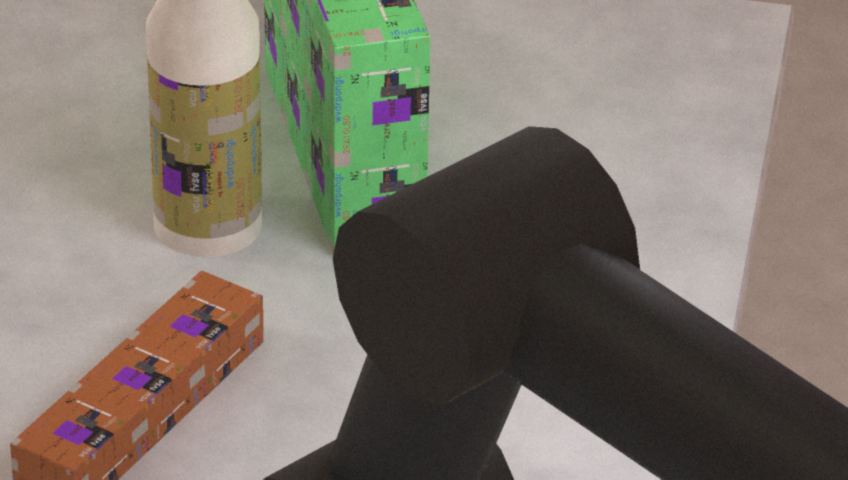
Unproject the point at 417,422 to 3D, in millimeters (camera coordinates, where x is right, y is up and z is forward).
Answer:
(-3, -89, 1675)

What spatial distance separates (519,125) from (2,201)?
0.35 metres

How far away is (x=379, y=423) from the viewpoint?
169.4cm

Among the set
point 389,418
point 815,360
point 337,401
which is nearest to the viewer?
point 389,418

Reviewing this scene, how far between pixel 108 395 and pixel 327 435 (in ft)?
0.44

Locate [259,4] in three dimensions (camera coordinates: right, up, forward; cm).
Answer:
(-11.6, 16.6, 241.8)

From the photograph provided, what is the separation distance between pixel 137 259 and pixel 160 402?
0.18m

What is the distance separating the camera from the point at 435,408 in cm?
166.3

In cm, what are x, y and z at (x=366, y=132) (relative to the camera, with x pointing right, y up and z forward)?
(-3.6, 6.7, 213.4)

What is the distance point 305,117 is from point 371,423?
554 mm

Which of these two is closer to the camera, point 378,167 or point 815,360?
point 378,167

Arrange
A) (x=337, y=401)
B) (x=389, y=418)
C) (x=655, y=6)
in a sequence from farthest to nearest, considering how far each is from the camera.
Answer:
(x=655, y=6) > (x=337, y=401) > (x=389, y=418)

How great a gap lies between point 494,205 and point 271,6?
2.397ft

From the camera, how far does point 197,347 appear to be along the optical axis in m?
2.06

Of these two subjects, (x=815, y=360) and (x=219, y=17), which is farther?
(x=815, y=360)

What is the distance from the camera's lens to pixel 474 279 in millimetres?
1570

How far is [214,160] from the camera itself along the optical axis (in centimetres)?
214.2

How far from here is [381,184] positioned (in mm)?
2162

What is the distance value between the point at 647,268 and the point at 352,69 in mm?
238

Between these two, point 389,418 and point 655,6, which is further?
point 655,6

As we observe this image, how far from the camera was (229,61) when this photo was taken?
2102 millimetres

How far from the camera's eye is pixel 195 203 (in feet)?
7.09

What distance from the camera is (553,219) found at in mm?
1597
